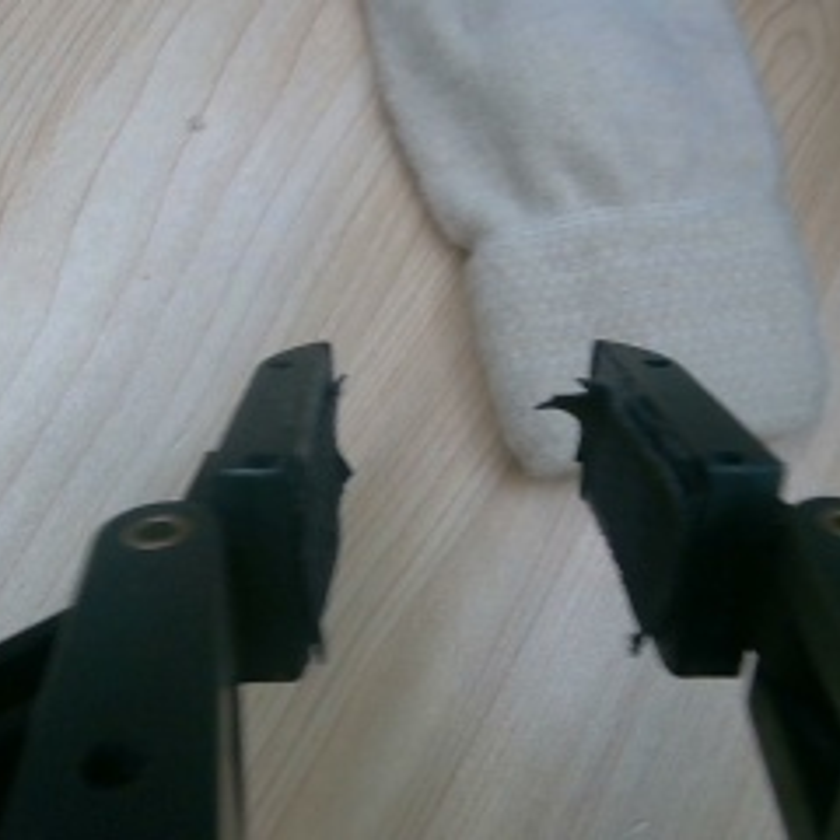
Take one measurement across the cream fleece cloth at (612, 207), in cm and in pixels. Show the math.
True size ≈ 7.6 cm
Opposite edges: (462, 246), (777, 165)
Size in the image = √((777 - 462)² + (246 - 165)²) = 325 px
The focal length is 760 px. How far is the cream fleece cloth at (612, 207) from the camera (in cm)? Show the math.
Depth = focal length × true size / size in the image = 760 × 7.6 / 325 = 17.8 cm
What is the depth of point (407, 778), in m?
0.15
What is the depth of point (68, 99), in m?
0.18
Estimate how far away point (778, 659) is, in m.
0.07
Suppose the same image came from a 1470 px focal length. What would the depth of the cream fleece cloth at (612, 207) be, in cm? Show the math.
Depth = focal length × true size / size in the image = 1470 × 7.6 / 325 = 34.4 cm
